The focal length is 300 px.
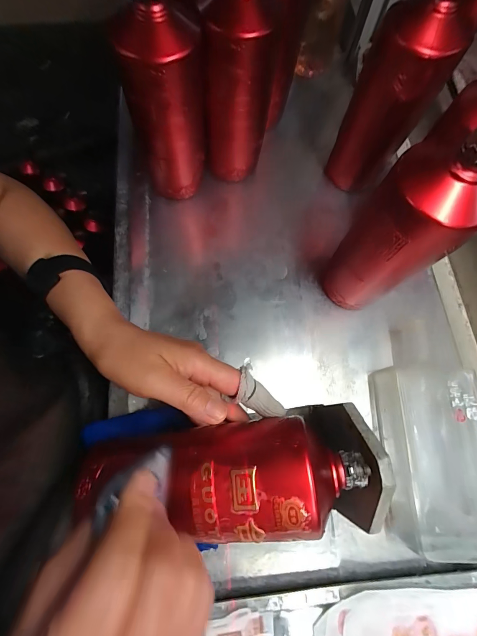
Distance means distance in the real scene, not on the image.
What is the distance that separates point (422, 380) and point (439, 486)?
0.328ft

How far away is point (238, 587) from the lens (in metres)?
0.286

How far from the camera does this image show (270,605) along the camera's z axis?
0.882ft

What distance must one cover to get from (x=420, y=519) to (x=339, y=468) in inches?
5.56

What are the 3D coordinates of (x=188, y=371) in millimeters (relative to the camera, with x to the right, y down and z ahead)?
(-38, 40, 223)

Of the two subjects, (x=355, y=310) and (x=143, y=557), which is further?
(x=355, y=310)

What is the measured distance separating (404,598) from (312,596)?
8.4 centimetres

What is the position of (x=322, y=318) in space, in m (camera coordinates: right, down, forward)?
(0.104, 0.000, 0.384)

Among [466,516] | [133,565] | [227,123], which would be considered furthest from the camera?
[227,123]

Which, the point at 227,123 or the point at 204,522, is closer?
the point at 204,522

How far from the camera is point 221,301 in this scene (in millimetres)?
378

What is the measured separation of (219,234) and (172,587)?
14.15 inches

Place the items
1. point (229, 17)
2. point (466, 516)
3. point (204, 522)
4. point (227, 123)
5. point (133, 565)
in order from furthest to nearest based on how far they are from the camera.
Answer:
point (227, 123) → point (229, 17) → point (466, 516) → point (204, 522) → point (133, 565)

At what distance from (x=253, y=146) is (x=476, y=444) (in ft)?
1.337

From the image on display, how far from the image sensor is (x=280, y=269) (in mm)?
395

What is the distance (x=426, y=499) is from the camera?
0.293 metres

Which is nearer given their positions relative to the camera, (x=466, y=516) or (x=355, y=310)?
(x=466, y=516)

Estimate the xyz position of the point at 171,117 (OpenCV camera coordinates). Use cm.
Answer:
(-6.9, -20.2, 30.2)

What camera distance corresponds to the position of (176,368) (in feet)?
0.718

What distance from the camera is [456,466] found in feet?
0.972

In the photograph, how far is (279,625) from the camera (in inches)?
10.86

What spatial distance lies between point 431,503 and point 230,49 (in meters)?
0.463

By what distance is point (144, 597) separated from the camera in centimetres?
12.6
